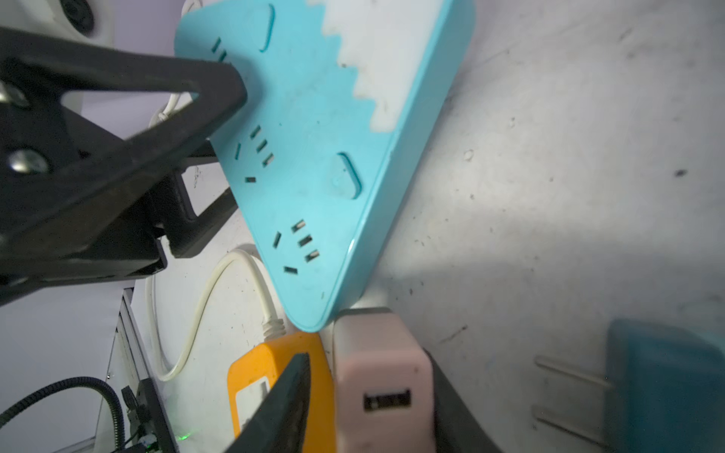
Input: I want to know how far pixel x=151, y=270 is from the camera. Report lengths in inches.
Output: 6in.
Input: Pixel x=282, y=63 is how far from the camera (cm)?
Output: 10cm.
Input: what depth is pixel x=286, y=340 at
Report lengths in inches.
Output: 5in.
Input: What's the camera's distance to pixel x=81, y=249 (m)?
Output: 0.08m.
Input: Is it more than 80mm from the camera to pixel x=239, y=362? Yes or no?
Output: Yes.
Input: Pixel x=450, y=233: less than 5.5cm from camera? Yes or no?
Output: No.
